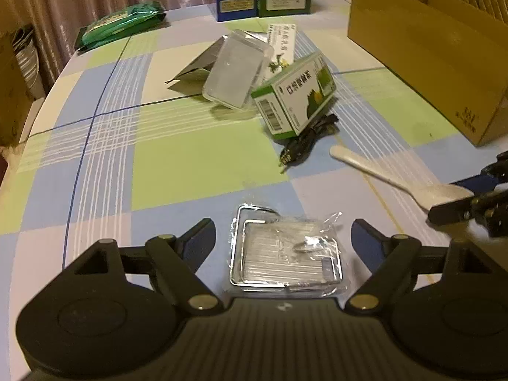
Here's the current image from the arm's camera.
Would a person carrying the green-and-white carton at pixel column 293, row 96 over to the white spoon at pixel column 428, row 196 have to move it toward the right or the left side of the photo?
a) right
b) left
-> a)
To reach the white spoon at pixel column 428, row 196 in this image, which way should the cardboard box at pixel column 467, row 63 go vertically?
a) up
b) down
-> b)
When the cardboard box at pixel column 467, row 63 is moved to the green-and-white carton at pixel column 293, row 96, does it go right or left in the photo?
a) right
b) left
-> b)
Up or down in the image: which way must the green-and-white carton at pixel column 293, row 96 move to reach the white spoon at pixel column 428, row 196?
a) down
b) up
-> a)
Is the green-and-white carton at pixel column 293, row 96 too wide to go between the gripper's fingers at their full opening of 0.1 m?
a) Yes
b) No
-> b)
